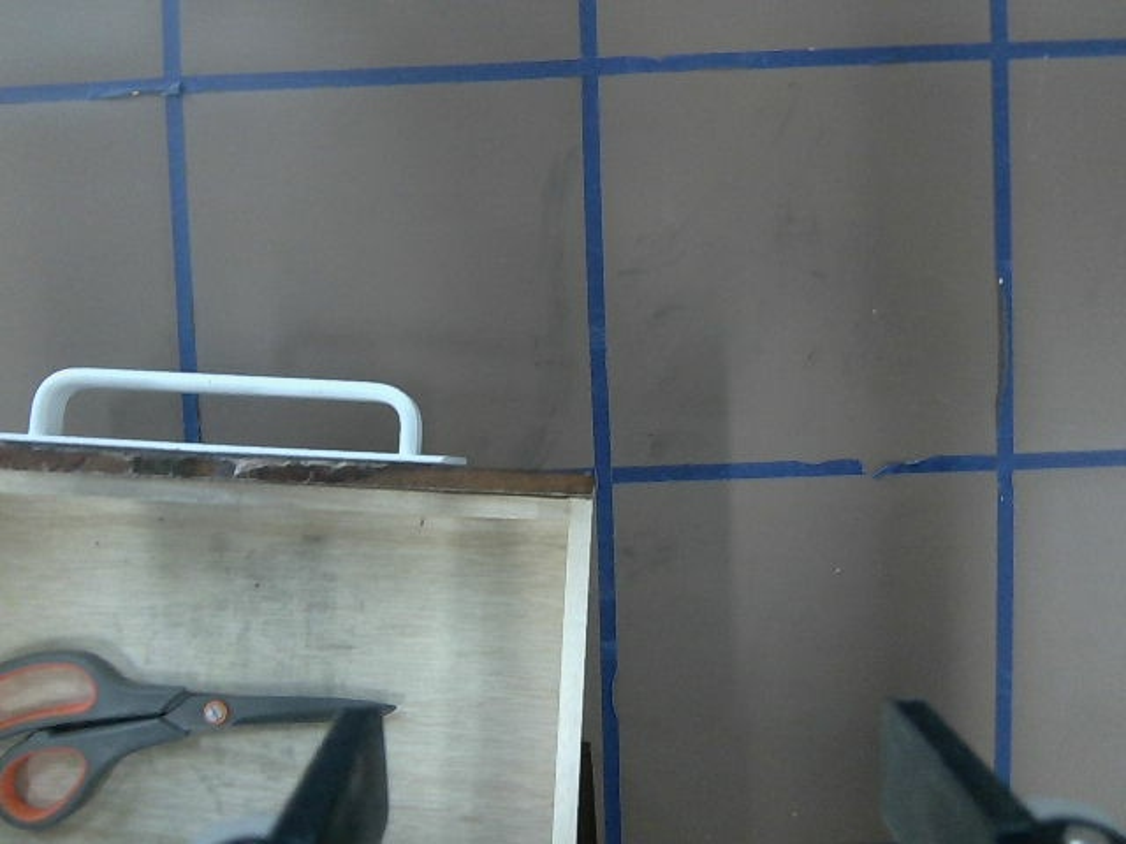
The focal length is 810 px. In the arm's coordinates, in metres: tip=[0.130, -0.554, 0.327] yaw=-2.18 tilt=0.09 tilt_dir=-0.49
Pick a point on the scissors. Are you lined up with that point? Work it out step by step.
Scissors: pixel (88, 716)
Where the gripper would land: (595, 520)
Offset right in the picture ≈ -0.227 m
Offset up in the picture ≈ -0.066 m
Picture right, in the arm's axes = (cos(yaw), sin(yaw)) = (cos(-2.18), sin(-2.18)) = (-0.572, -0.820)
Picture up, in the arm's axes = (-sin(yaw), cos(yaw)) = (0.820, -0.572)
Move = offset right · picture right + offset up · picture up = -0.227 · (-0.572, -0.820) + (-0.066) · (0.820, -0.572) = (0.076, 0.224) m
New position = tip + move = (0.130, -0.554) + (0.076, 0.224) = (0.206, -0.330) m
Distance to move = √(0.076² + 0.224²) = 0.237 m
Lined up (within 0.02 m)? 0.237 ≥ 0.02, so no
